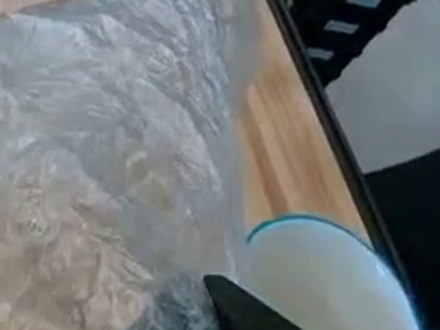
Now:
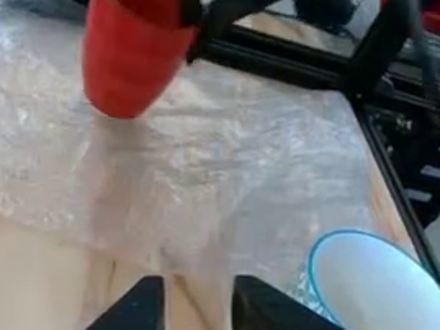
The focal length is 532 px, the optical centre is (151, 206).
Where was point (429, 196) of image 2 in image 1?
[330, 54]
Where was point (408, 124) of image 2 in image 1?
out of view
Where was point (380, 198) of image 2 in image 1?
[289, 86]
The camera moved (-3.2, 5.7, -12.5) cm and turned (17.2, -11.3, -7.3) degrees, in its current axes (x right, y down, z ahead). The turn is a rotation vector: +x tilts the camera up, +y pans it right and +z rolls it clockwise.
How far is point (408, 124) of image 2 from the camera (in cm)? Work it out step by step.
In image 1: out of view, so can't triangulate
Estimated depth ≈ 67.3 cm
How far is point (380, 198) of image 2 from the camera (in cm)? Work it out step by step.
In image 1: (289, 86)
Lens distortion: small
Without the rotation = (289, 86) rotated by (-17.2, 11.3, 7.3) degrees = (410, 272)
Shift in y = 272 - 198 = 74 px
Pixels from centre = 272 - 206 = 66 px
Depth = (focal length × move down - pixels from centre × move ahead) / shift = (532 × 5.7 - 66 × (-12.5)) / 74 = (3032.4 - (-825)) / 74 = 3857.4 / 74 = 52.1 cm
